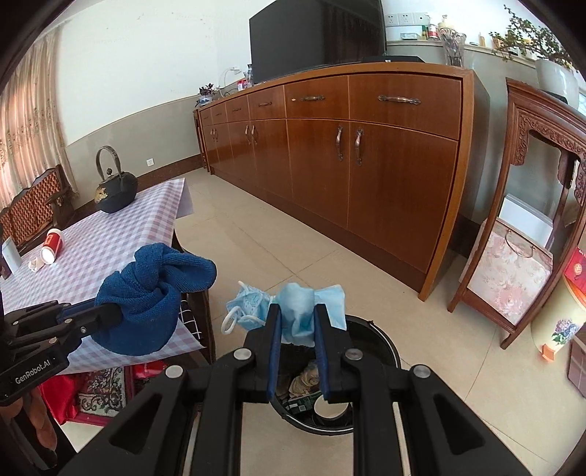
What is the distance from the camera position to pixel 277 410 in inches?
11.36

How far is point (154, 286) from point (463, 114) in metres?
0.667

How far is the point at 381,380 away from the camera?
0.059 meters

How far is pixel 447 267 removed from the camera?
76.8 centimetres

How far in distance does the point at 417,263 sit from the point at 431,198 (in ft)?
0.786

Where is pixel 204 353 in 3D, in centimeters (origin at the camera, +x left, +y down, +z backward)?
(24.6, 27.3, -53.1)

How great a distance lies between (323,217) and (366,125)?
0.491 metres

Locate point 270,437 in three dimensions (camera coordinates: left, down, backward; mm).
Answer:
(62, 459, -416)

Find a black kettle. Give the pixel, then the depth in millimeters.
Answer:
(115, 190), 432 millimeters

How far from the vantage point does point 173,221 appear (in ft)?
1.430

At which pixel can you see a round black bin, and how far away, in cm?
(380, 341), 38.6 cm

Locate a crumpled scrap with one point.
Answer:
(34,264)

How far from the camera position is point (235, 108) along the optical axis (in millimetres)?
1229

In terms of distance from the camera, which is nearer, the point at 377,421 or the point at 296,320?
the point at 377,421

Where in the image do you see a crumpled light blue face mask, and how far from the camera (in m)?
(293, 304), 0.121 m

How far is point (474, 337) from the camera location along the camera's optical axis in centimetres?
55.2

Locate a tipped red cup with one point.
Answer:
(53, 243)

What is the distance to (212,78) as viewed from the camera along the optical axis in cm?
203.6

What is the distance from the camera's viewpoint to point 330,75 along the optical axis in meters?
0.611

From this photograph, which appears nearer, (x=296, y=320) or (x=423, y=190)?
(x=296, y=320)

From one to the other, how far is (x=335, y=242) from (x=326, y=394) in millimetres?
1005

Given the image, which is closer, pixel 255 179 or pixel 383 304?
pixel 383 304
